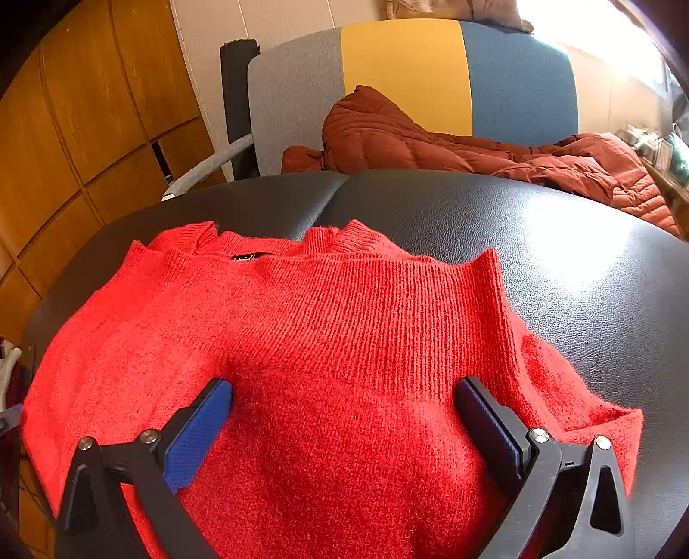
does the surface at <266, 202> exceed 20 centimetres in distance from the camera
yes
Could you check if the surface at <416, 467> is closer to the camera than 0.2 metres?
yes
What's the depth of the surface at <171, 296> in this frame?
around 17.1 centimetres
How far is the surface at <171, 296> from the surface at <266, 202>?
around 18.2 centimetres
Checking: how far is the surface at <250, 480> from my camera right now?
around 8.3 centimetres
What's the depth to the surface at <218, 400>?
around 9.9 centimetres
